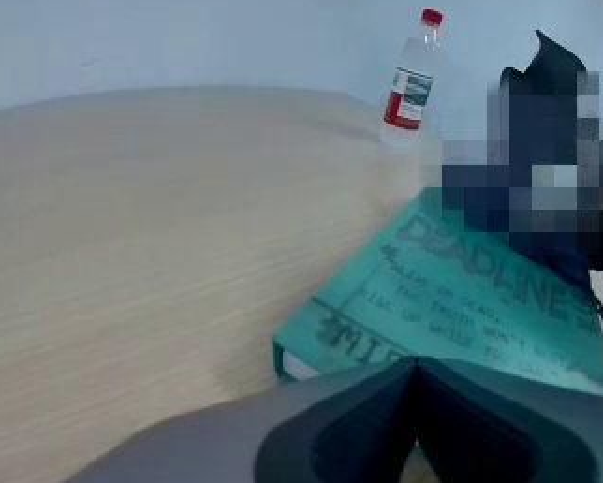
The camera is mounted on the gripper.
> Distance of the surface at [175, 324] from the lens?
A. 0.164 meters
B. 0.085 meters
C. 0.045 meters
A
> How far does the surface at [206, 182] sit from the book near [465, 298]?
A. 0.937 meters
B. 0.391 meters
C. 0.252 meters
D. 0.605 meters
C
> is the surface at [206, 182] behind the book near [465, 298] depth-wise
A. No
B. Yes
B
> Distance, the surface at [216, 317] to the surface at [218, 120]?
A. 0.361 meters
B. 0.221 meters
A
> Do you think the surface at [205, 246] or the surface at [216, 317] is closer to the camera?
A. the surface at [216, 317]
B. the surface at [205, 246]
A
